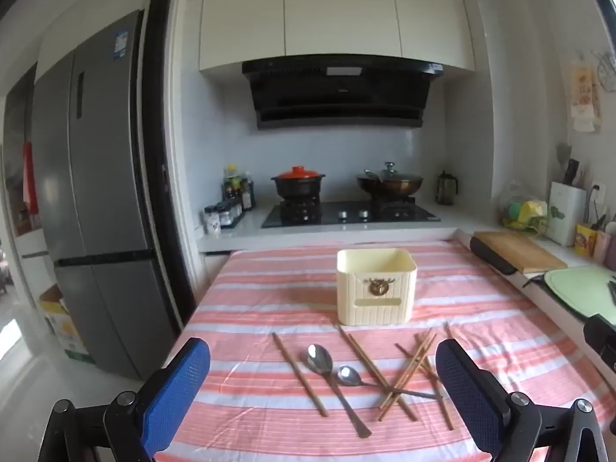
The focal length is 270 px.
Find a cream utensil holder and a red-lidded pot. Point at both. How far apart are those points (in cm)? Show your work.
Cream utensil holder: at (375, 281), depth ≈ 51.5 cm
Red-lidded pot: at (298, 183), depth ≈ 114.0 cm
Difference in the image plane ≈ 43.9 cm
Depth difference = 114.0 − 51.5 = 62.5 cm
Total distance = √(difference in the image plane² + depth difference²) = √(43.9² + 62.5²) = 76.4 cm
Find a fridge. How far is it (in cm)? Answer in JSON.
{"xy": [114, 285], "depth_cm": 97.8}
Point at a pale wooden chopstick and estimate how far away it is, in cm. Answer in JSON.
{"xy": [278, 342], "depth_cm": 52.2}
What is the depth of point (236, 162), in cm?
140.2
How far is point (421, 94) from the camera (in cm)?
111.5
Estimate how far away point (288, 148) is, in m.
1.391
